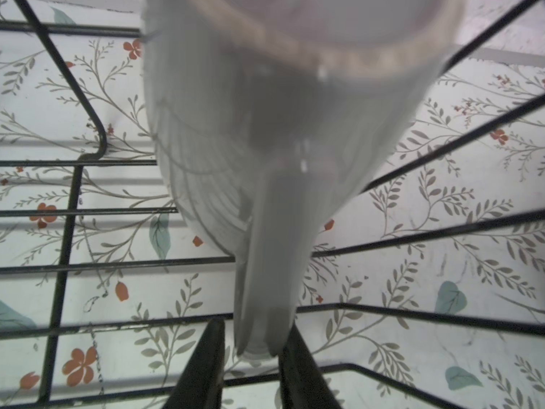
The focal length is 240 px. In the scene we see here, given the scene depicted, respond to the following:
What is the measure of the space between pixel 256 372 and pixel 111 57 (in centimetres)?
22.0

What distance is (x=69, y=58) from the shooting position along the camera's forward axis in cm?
15.9

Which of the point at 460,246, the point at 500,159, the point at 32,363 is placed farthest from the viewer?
the point at 500,159

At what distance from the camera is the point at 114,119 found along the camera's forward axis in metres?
0.155

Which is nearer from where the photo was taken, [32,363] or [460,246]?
[32,363]

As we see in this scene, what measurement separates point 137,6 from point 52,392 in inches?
9.77

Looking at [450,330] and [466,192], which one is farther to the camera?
[466,192]

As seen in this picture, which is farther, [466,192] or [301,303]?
[466,192]

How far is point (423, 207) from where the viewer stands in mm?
185

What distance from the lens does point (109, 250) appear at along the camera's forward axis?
135 mm

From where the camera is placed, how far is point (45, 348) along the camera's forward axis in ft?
0.385

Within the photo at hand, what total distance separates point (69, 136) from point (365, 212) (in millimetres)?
205

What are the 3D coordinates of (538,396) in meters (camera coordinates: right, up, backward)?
(0.160, -0.108, -0.166)

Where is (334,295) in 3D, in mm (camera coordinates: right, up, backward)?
(38, -52, -156)

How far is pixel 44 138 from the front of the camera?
0.142m

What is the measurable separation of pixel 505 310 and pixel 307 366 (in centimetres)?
17.9

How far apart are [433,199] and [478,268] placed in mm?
50

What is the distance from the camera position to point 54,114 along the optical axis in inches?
5.80

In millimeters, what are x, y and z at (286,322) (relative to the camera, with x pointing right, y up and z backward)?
(4, -32, -74)

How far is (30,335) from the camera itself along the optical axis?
0.384 ft

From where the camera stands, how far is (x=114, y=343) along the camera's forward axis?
12.5 cm

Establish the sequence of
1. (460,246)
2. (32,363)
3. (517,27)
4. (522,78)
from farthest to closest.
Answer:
(517,27), (522,78), (460,246), (32,363)

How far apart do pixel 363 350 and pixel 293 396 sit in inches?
4.03
